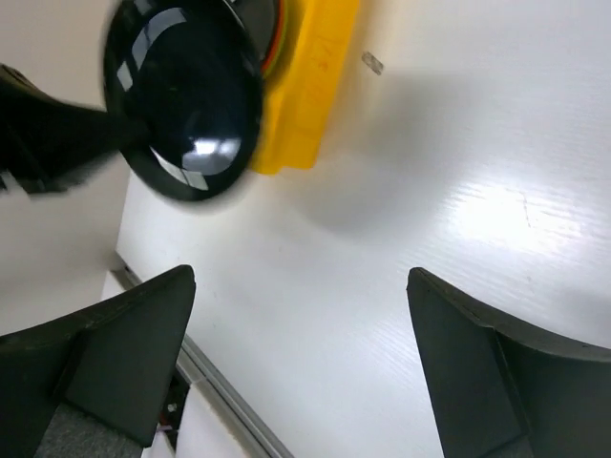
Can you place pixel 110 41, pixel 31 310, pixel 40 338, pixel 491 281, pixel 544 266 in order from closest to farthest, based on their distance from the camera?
pixel 40 338
pixel 544 266
pixel 491 281
pixel 110 41
pixel 31 310

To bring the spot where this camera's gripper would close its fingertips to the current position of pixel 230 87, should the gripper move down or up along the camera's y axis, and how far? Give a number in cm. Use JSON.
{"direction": "up", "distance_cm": 11.0}

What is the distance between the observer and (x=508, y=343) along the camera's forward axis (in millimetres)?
74

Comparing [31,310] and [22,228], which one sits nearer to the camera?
[22,228]

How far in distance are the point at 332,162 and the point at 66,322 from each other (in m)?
0.298

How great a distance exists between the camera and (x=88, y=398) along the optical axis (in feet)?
0.263

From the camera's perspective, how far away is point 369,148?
0.333 m

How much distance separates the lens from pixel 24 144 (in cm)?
26.5

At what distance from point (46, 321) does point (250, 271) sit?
544mm

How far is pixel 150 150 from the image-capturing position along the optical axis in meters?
0.296

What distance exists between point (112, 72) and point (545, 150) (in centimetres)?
31.3

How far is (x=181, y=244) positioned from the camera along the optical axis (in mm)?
567

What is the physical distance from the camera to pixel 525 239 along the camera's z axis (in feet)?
0.783

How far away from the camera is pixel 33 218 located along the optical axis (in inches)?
25.93

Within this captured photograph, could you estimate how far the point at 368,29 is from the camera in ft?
1.131

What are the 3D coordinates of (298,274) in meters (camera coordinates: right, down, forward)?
(-0.016, 0.049, 0.384)

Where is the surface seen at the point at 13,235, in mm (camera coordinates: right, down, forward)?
(-524, 15, 646)

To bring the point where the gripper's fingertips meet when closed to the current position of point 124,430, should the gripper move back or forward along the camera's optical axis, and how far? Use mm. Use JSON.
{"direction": "back", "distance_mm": 54}

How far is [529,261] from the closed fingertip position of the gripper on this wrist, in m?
0.167

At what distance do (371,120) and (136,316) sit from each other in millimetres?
280

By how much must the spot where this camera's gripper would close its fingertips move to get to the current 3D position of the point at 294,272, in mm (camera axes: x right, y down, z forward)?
(-14, 29, 239)

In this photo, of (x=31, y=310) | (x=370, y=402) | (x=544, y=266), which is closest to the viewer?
(x=544, y=266)

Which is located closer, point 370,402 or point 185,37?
point 185,37

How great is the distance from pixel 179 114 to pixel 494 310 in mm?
253

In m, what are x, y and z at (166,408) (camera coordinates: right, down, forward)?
(-0.209, 0.259, 0.526)

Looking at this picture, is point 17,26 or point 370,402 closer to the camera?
point 370,402

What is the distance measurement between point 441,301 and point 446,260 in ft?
0.582
